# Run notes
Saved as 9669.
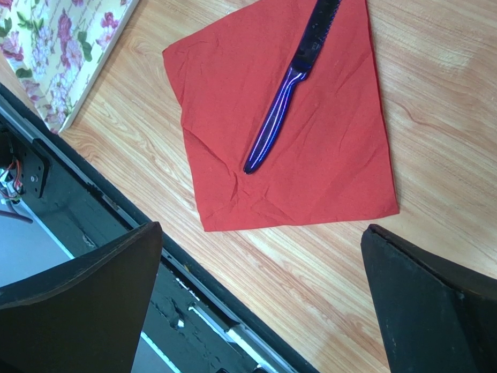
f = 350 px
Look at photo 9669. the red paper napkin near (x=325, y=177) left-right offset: right: 0.055 metres
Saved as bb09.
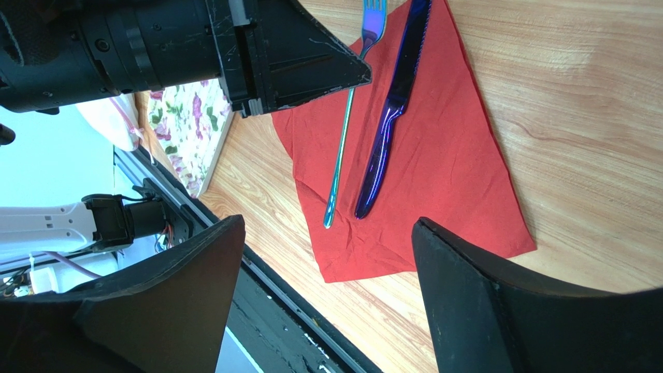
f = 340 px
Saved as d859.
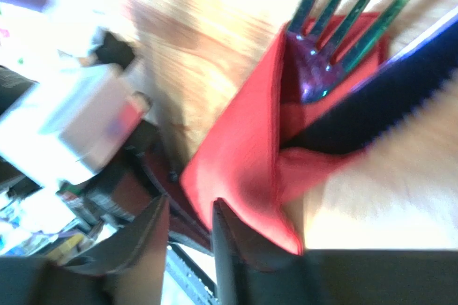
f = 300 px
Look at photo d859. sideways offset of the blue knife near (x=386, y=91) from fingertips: right: 0.056 metres
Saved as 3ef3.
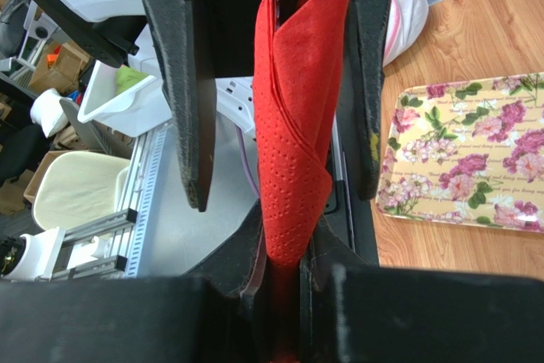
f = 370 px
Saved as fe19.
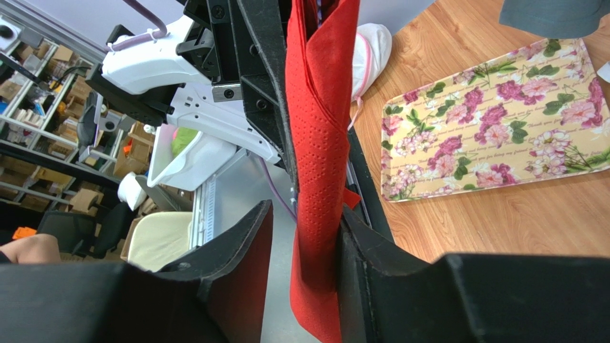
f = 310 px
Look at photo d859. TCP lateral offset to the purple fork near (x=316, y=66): right: 0.040 metres
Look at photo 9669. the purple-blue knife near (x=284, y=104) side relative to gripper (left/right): right
